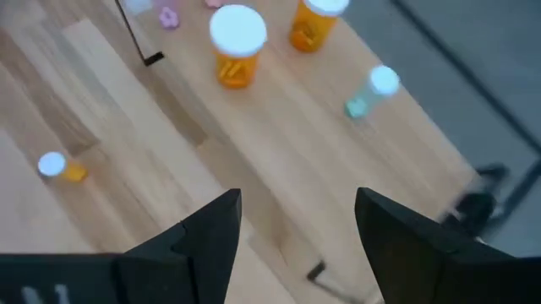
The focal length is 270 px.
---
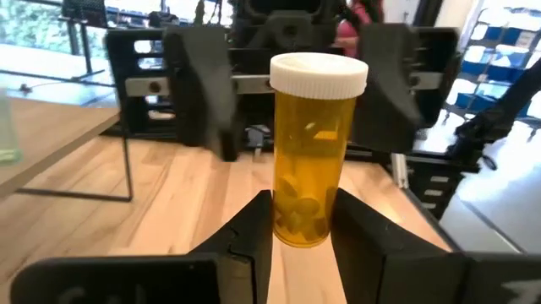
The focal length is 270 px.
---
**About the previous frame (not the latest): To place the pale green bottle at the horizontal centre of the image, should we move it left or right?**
Left

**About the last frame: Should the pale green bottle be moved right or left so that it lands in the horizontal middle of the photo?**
Right

